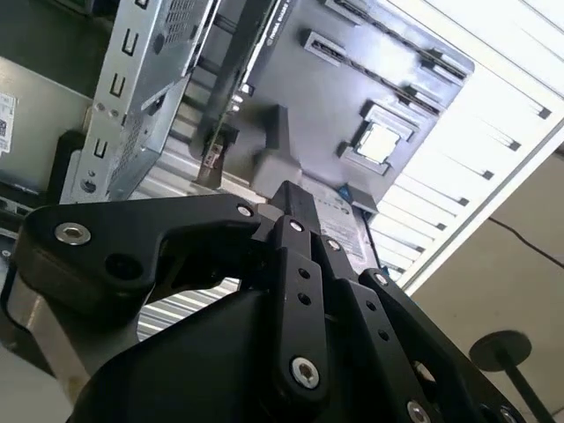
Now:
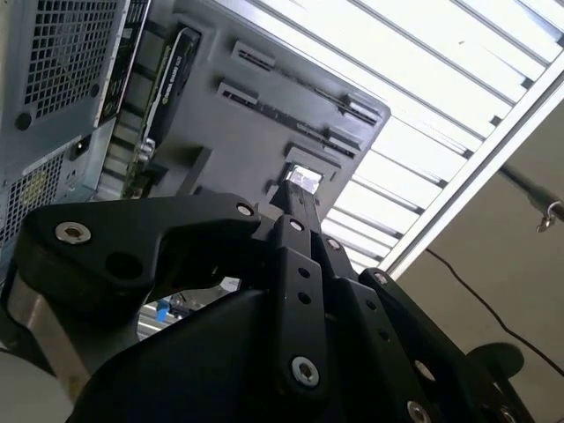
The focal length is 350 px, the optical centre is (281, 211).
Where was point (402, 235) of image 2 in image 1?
[467, 202]
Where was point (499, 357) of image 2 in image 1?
[506, 343]
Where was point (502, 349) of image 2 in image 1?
[510, 336]
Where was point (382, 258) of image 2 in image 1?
[445, 226]
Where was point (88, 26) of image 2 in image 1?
out of view
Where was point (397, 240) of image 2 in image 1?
[462, 206]
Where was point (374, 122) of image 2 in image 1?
[464, 76]
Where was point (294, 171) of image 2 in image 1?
[372, 130]
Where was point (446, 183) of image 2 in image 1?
[518, 146]
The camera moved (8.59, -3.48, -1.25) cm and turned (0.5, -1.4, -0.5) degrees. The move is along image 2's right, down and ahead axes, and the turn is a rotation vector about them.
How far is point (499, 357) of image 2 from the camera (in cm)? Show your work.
In image 1: (506, 343)
Lens distortion: small
Corrected for the turn = (506, 343) rotated by (-0.5, 1.4, 0.5) degrees = (518, 351)
Disparity in x = 518 - 499 = 19 px
Pixels from centre = 518 - 281 = 237 px
Depth = (focal length · move right - pixels from centre · move ahead) / disparity = (350 · 8.59 - 237 · (-1.25)) / 19 = (3006.5 - (-296.25)) / 19 = 3302.75 / 19 = 173.8 cm
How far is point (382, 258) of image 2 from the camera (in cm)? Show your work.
In image 1: (445, 226)
Lens distortion: small
Corrected for the turn = (445, 226) rotated by (-0.5, 1.4, 0.5) degrees = (455, 231)
Disparity in x = 455 - 382 = 73 px
Pixels from centre = 455 - 281 = 174 px
Depth = (focal length · move right - pixels from centre · move ahead) / disparity = (350 · 8.59 - 174 · (-1.25)) / 73 = (3006.5 - (-217.5)) / 73 = 3224 / 73 = 44.2 cm
